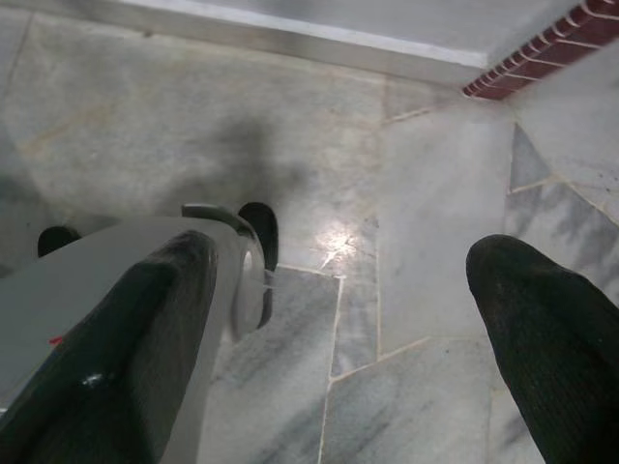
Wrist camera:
Q: which is nearer, the surface at x=180, y=393 or the surface at x=270, y=237
A: surface at x=180, y=393
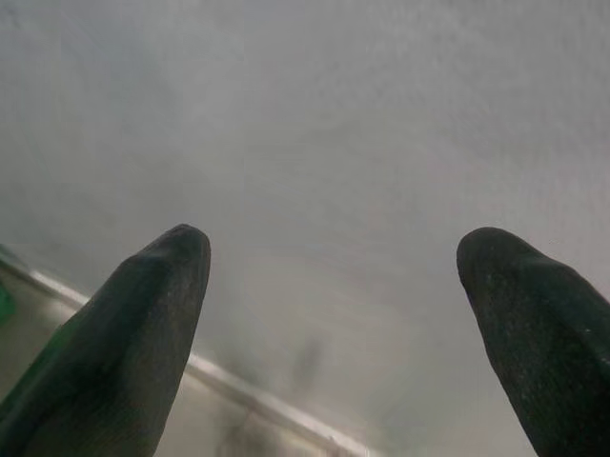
Q: which is nearer, the surface at x=498, y=331 or the surface at x=290, y=400
A: surface at x=498, y=331
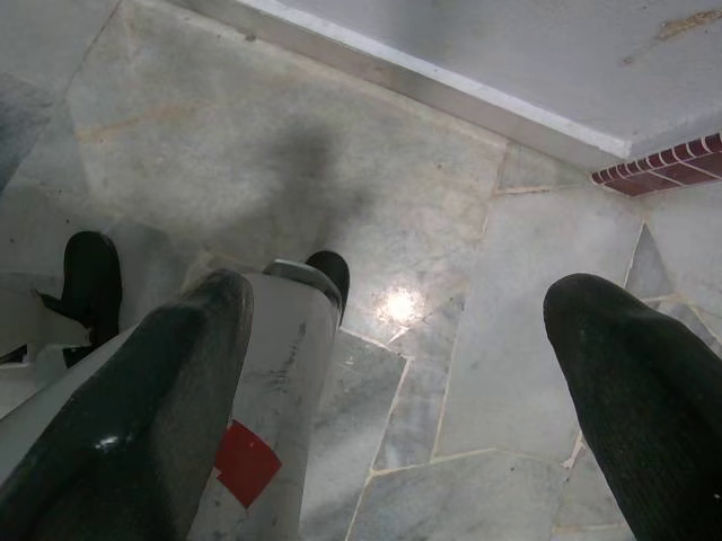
Q: which is nearer, the surface at x=287, y=182 or the surface at x=421, y=78
A: surface at x=421, y=78
